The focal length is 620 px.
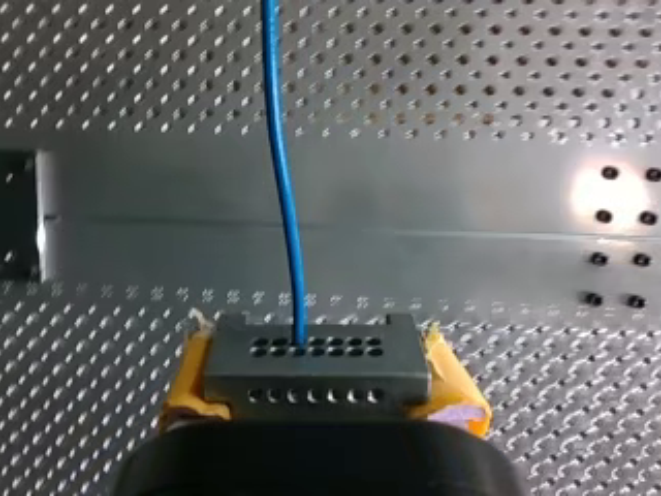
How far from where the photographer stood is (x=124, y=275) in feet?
1.562

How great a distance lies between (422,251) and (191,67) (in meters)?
0.215

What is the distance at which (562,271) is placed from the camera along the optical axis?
1.508 feet

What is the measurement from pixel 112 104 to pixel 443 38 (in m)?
0.242

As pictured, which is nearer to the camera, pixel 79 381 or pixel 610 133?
pixel 610 133

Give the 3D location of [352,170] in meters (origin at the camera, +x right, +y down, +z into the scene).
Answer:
(0.016, -0.056, 0.456)

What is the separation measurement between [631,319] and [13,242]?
1.529ft

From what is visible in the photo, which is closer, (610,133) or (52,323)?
(610,133)

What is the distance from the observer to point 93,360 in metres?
0.489

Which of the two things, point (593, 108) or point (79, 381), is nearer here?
point (593, 108)

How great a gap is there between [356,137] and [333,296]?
4.69 inches

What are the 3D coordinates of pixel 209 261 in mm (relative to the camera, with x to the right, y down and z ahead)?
(-92, 10, 471)

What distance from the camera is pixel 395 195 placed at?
0.457 m

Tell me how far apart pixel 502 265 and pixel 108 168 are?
0.302 metres

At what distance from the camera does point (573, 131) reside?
44.4cm

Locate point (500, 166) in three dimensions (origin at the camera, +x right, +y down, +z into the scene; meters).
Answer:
(0.121, -0.058, 0.450)

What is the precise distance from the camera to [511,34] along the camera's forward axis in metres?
0.436

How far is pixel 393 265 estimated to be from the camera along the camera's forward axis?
1.526 ft

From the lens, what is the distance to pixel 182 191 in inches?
18.26

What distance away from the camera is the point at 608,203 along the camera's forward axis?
451mm
